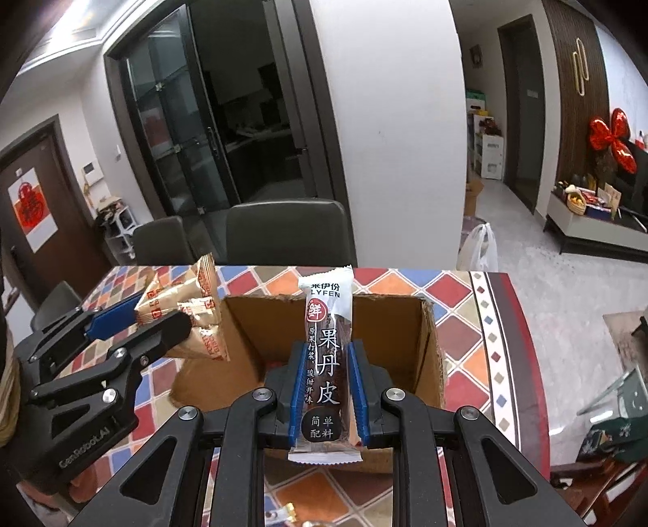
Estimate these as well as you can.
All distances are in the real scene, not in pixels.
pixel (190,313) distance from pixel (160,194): 200 cm
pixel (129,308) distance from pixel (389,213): 122 cm
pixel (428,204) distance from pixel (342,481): 119 cm
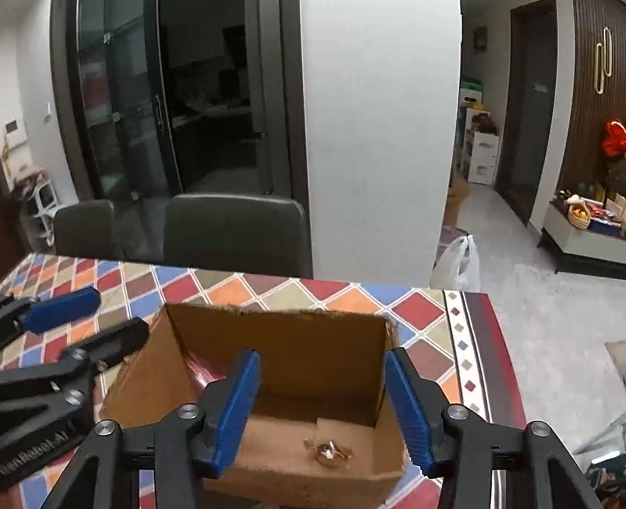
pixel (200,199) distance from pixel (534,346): 155 cm
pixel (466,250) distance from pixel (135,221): 192 cm
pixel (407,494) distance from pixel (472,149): 330 cm
